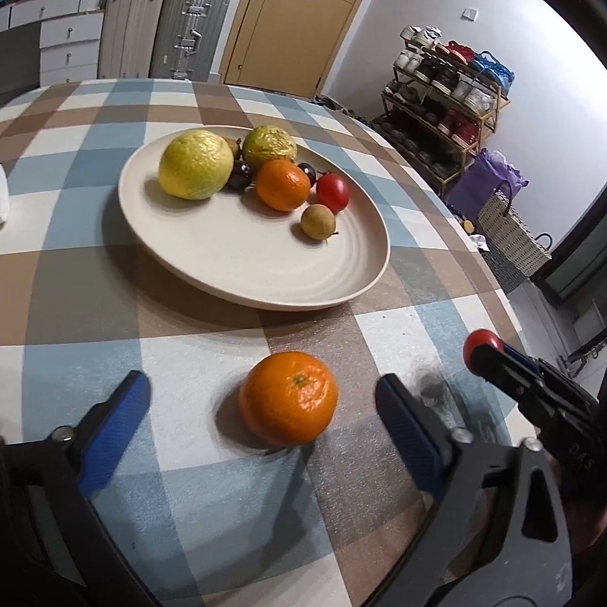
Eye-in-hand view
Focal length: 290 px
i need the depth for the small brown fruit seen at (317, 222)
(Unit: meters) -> about 0.194 m
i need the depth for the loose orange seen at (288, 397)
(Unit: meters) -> about 0.103 m
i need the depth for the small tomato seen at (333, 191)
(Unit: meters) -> about 0.225 m
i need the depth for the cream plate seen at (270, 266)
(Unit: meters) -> about 0.183 m
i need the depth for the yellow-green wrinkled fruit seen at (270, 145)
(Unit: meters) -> about 0.207 m
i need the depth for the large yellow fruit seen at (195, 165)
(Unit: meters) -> about 0.164 m
